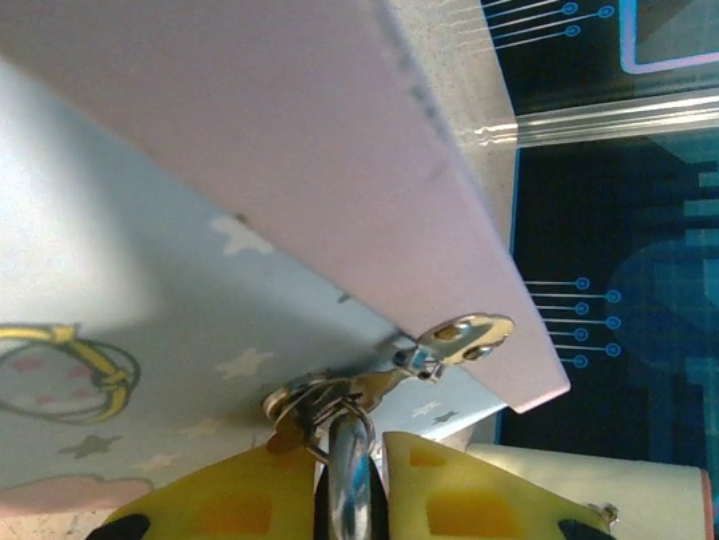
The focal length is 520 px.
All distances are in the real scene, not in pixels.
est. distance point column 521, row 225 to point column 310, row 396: 0.777 m.
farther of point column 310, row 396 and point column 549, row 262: Point column 549, row 262.
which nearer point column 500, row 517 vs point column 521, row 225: Point column 500, row 517.
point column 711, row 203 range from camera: 0.696 m.
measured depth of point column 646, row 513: 0.431 m.
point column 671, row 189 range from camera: 0.725 m.
